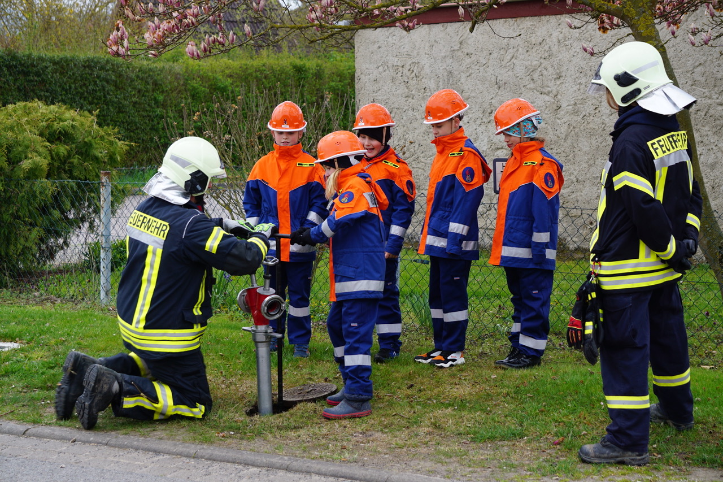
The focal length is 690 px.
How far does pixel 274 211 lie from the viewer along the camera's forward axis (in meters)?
5.77

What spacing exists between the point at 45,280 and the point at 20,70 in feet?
25.5

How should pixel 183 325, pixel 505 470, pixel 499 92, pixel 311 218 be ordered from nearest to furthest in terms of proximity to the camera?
pixel 505 470 → pixel 183 325 → pixel 311 218 → pixel 499 92

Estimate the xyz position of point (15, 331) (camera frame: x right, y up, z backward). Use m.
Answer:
(-3.19, -0.83, -6.38)

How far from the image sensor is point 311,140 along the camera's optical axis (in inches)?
303

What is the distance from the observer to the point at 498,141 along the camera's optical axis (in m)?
10.0

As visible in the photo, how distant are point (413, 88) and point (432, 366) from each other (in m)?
5.99

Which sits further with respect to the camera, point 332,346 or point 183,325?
point 332,346

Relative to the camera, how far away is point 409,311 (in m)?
7.02

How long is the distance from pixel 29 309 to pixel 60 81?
30.1 feet

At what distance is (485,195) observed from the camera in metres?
10.3

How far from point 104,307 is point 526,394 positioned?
15.8ft

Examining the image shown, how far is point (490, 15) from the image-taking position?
9.85 metres

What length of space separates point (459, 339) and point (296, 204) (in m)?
1.73

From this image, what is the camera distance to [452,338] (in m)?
5.56

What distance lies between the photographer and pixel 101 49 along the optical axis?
18422 mm

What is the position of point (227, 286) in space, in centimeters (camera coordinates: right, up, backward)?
(-149, -50, -770)

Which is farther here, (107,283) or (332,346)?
(107,283)

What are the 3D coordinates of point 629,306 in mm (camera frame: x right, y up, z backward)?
(1376, -337, -3553)

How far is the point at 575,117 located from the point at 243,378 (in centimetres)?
634

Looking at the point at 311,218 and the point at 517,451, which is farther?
the point at 311,218

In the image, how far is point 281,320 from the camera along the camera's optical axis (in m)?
5.32

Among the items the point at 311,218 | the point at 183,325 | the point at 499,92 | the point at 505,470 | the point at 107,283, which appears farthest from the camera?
the point at 499,92
